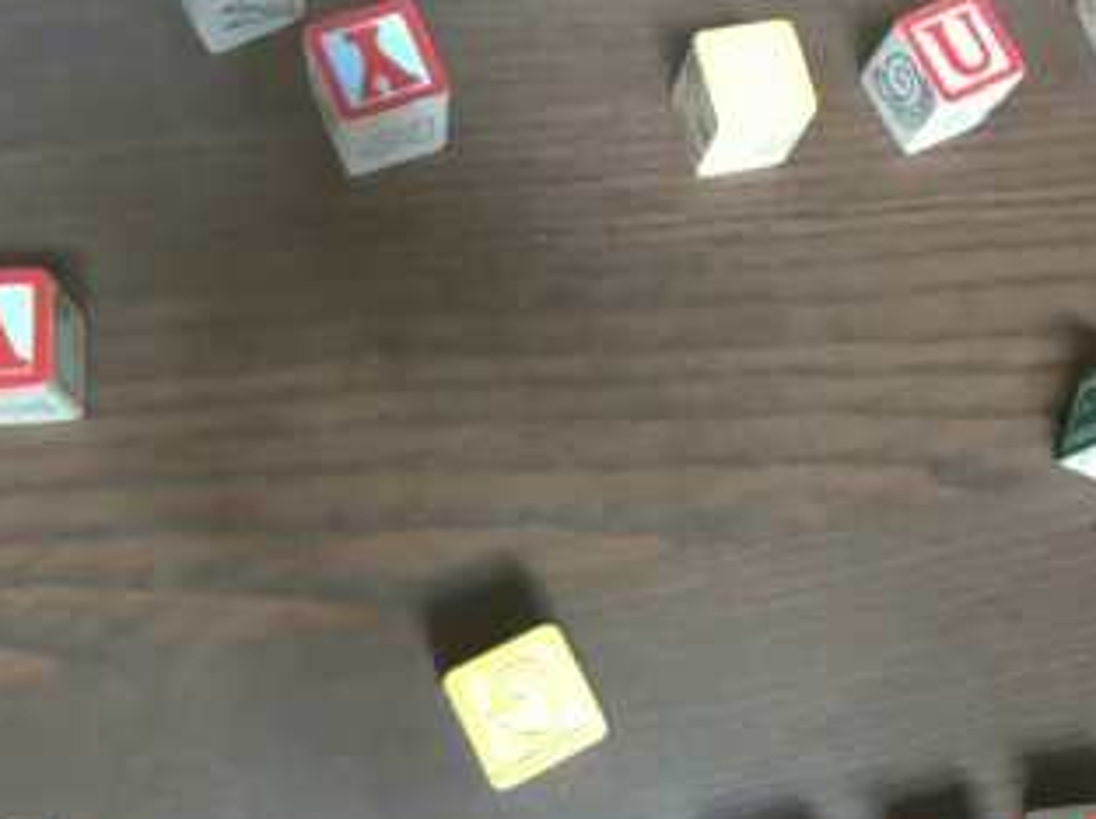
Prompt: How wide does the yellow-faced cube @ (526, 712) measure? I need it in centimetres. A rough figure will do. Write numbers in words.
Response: Three centimetres

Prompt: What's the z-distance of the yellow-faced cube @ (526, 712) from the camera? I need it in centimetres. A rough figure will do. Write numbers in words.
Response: Twenty-seven centimetres

